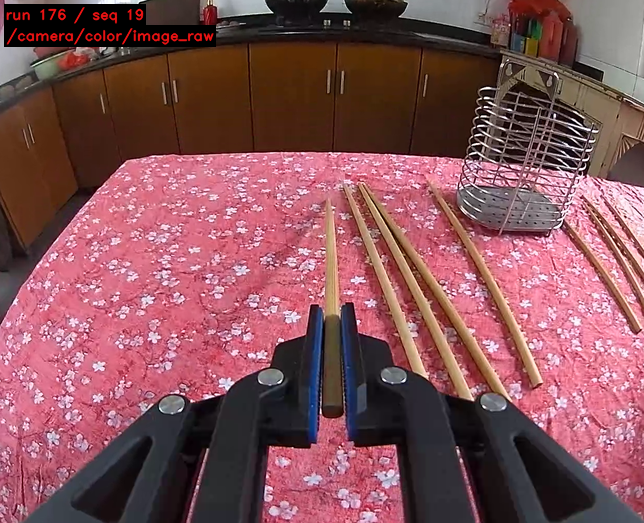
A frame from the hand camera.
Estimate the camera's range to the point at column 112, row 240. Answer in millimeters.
273 mm

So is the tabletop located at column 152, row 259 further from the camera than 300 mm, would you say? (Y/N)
N

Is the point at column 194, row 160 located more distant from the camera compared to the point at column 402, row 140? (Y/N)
N

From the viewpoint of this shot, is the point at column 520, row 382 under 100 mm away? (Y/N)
N

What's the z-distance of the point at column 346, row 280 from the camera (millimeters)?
248 mm

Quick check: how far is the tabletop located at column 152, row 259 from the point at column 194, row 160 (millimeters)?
201 mm

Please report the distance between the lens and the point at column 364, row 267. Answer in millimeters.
260 mm

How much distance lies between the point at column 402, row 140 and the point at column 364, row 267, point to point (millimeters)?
1356 mm

